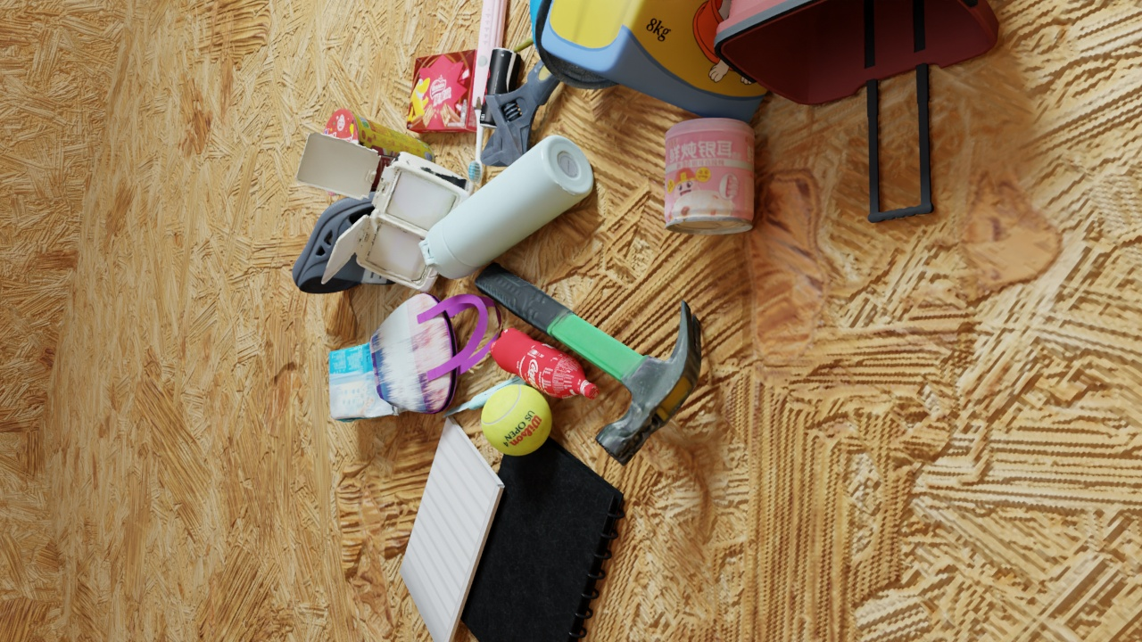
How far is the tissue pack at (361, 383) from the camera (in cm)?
100.8
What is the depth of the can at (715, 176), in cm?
61.6
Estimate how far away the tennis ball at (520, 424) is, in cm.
75.8
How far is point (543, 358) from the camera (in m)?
0.747
